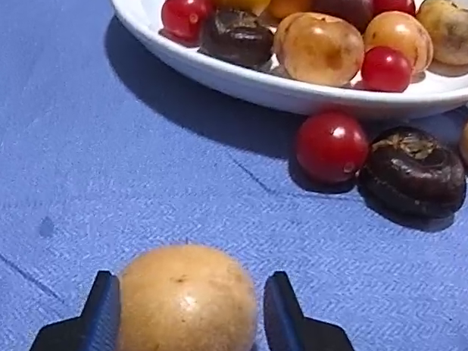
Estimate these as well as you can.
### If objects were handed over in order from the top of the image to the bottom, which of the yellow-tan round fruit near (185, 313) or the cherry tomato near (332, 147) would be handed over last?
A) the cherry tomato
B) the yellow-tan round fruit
B

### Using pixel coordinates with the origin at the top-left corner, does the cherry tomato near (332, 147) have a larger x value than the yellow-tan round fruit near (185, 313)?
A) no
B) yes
B

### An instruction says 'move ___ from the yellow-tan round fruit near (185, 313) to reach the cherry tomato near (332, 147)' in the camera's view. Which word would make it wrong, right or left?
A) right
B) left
B

